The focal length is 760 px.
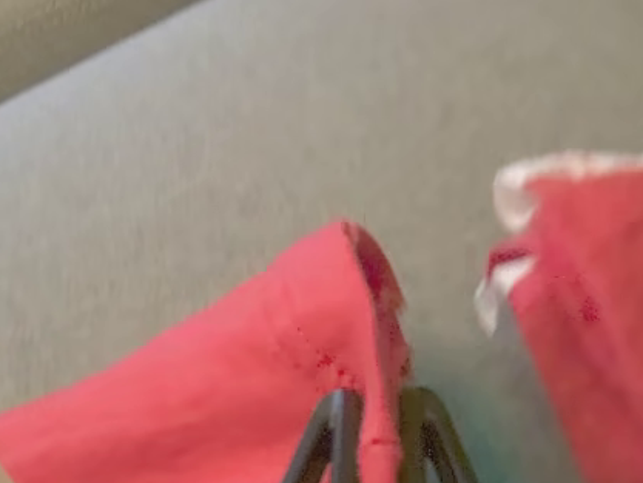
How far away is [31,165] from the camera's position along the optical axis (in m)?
0.300

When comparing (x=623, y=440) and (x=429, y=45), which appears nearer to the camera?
(x=623, y=440)

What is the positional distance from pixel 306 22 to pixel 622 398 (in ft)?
0.735

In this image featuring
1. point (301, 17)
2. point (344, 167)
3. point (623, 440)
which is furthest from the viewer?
point (301, 17)

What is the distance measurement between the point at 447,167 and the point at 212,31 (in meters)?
0.145

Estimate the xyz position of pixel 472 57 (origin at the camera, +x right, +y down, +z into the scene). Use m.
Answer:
(0.048, -0.057, 0.249)

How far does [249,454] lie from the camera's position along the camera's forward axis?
0.135 m

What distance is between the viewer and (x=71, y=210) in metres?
0.268

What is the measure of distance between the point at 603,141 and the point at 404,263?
0.208 feet

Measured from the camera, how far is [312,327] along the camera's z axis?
13.4 cm

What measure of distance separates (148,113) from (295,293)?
17.4 centimetres

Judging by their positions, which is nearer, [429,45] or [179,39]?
[429,45]

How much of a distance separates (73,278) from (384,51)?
12.7 centimetres

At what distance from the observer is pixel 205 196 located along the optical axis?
0.246 m

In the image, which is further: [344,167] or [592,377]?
[344,167]

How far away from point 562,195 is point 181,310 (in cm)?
12.0

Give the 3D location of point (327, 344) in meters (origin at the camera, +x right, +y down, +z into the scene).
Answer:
(0.001, 0.018, 0.132)

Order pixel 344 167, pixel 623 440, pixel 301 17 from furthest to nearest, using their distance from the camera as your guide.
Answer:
pixel 301 17 > pixel 344 167 > pixel 623 440

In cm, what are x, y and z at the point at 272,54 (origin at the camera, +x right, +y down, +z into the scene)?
(-1.8, -6.7, 29.1)

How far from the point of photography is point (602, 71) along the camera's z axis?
0.738 ft

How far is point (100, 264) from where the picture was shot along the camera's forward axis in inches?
9.53

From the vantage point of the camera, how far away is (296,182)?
23.5 centimetres

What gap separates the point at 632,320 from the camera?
107 mm
